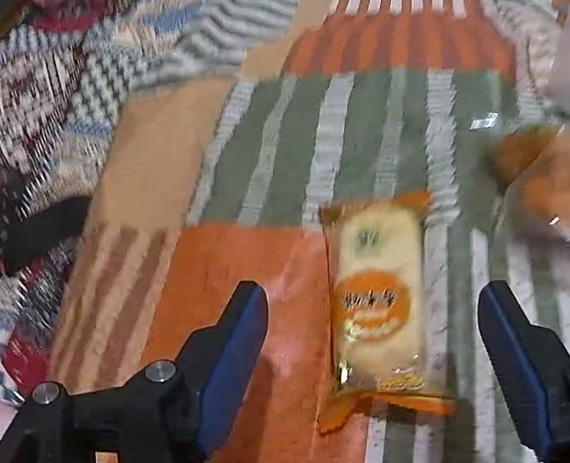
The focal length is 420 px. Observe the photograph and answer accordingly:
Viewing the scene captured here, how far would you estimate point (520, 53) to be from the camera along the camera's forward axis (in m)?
0.258

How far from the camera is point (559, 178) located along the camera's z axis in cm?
15.8

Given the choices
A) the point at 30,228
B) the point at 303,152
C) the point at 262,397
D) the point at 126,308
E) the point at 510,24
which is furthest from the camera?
the point at 30,228

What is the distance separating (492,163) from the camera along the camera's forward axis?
7.73 inches

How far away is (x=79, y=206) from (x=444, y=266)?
348mm

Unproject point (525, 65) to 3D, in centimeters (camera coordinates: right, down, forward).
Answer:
(17.3, -12.1, 25.3)

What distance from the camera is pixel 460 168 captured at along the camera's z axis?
195 mm

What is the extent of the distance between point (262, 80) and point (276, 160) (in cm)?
7.9

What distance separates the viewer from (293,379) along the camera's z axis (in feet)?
0.546

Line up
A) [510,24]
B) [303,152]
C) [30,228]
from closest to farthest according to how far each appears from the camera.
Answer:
[303,152]
[510,24]
[30,228]

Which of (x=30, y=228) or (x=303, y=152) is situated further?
(x=30, y=228)

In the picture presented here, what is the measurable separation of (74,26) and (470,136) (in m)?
0.722

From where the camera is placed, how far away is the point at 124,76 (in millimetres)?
483

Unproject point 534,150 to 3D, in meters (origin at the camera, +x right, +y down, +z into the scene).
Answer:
(0.114, -0.036, 0.166)

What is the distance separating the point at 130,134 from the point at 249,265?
6.23 inches

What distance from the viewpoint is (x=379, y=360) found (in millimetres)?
142

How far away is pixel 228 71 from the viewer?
29.6 centimetres

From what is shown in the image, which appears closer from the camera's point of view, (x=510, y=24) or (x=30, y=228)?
(x=510, y=24)

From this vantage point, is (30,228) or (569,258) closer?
(569,258)

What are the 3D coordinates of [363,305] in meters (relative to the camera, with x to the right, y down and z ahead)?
(0.029, 0.028, 0.155)

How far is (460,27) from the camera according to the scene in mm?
307

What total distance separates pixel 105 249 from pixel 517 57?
0.311m

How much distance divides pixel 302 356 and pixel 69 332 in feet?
0.472
